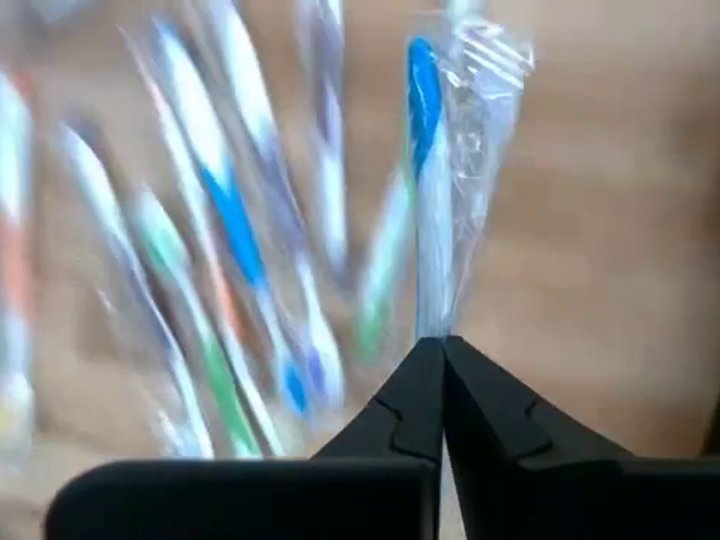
Prompt: So how far away from us is pixel (404, 392) in this picture in cm?
Response: 7.5 cm

Prompt: Calculate the distance from pixel (468, 276) to pixel (306, 158). I need it in cm.
Response: 9.1 cm

Prompt: Tell me if pixel (267, 377) is nearer to the camera than 10 cm.
Response: No

Prompt: Is pixel (123, 516) nearer the camera than pixel (306, 158) is?
Response: Yes

Prompt: Guess how far pixel (515, 21) is from the lens. I need it in cm.
Response: 20.0 cm

